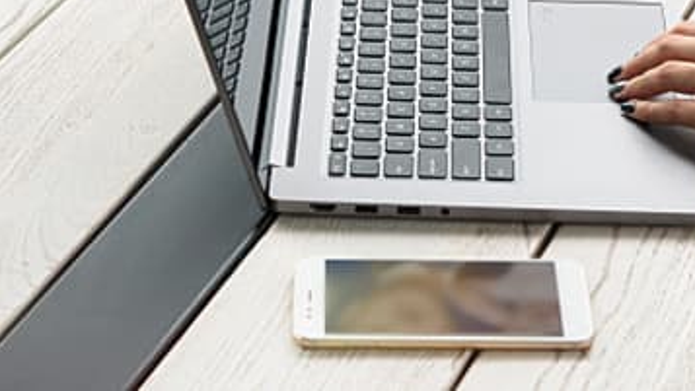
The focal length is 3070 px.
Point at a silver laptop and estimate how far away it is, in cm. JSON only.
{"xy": [396, 14], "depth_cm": 177.5}
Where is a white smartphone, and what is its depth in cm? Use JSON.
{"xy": [440, 302], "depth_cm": 155.9}
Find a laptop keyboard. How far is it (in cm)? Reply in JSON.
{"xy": [423, 59], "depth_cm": 173.6}
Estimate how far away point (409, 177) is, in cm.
163.6
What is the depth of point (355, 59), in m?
1.733
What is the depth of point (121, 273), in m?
1.597
